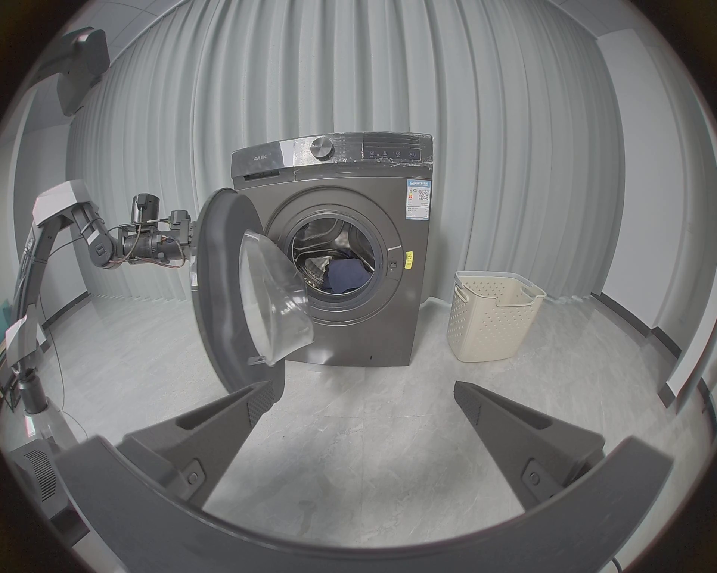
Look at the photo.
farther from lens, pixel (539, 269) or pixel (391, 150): pixel (539, 269)
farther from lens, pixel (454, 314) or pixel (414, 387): pixel (454, 314)
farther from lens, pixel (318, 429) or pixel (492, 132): pixel (492, 132)
